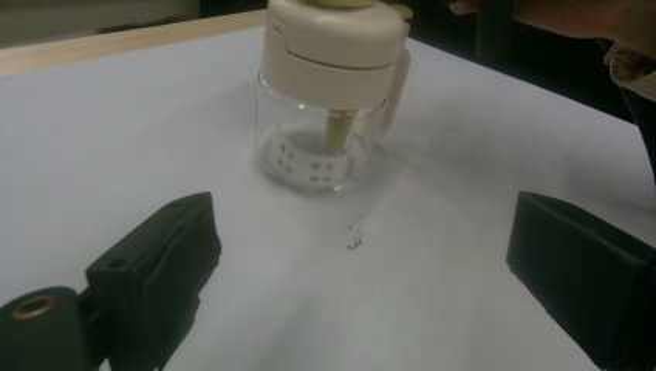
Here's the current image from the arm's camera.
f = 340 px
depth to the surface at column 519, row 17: 0.244 m
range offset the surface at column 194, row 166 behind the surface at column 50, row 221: 0.053 m
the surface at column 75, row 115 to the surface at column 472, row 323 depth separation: 0.068 m
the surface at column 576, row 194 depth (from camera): 0.303 m
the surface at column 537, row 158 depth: 0.337 m
